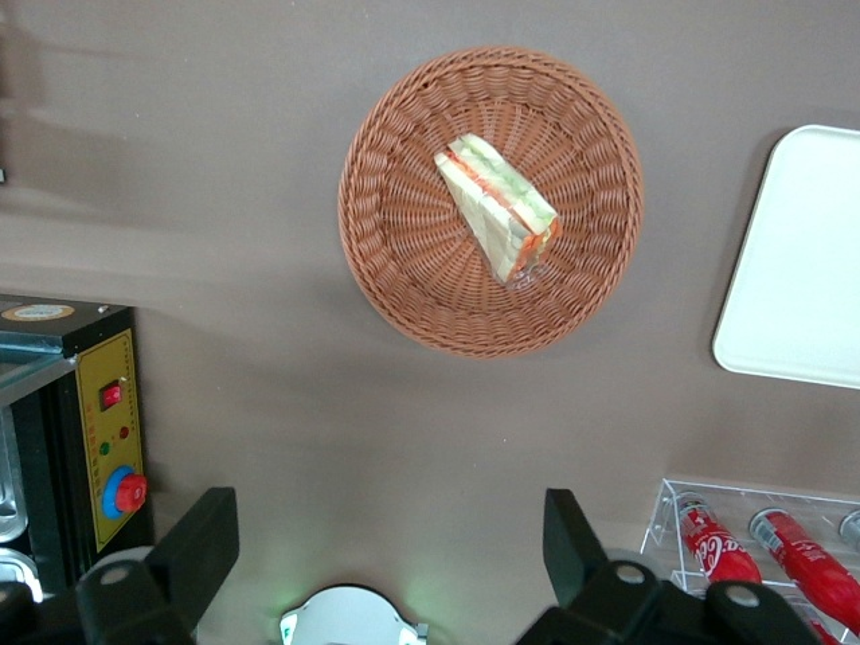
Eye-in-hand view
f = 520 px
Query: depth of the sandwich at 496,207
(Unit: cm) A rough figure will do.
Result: 45 cm.
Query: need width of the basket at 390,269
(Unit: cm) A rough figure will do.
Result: 29 cm.
